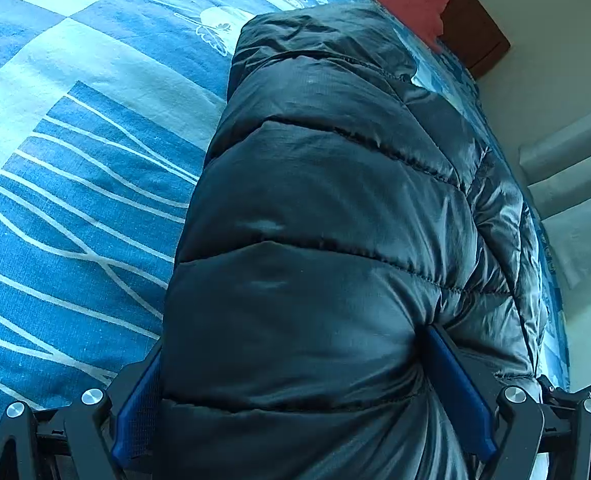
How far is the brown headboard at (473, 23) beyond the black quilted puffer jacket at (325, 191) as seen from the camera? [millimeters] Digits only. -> 1005
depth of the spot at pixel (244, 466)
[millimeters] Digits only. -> 63
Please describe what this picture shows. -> A shiny black quilted garment lies on a blue and white patterned cover, with parts of a gripper visible at the lower edges of the view.
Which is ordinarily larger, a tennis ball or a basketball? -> A basketball
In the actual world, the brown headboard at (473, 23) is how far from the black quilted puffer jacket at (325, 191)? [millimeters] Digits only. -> 1716
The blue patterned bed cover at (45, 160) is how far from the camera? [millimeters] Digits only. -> 100
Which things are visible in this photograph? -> Black quilted garment, blue patterned cover, gripper fingers, red item, brown wooden piece
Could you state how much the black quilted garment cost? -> The photo cannot show its price.
